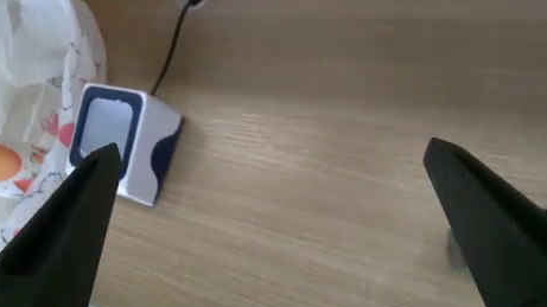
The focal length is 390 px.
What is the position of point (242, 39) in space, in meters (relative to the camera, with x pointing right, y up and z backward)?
(-0.034, 0.122, -0.420)

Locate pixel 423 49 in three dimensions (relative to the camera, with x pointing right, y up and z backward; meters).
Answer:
(0.130, 0.091, -0.355)

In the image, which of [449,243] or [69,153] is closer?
[449,243]

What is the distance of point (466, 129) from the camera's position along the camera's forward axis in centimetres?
32.4

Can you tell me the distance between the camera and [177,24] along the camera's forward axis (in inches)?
17.78

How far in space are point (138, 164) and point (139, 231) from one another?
7.2 centimetres

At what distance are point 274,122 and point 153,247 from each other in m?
0.173

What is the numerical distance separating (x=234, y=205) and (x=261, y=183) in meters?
0.034

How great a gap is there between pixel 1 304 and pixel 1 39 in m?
0.510

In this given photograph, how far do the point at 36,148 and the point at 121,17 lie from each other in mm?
200

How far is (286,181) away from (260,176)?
2.7cm

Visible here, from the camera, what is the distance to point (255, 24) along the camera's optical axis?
16.56 inches

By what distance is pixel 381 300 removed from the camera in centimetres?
30.2

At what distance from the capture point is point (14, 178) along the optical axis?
40.7 cm

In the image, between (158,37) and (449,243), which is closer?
(449,243)

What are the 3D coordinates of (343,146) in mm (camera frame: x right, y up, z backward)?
(61, 6, -349)

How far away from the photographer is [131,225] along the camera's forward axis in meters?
0.393

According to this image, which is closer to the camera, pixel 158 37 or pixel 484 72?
pixel 484 72

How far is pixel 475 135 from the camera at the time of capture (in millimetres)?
320

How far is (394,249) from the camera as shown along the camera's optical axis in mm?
311

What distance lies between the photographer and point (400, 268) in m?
0.305
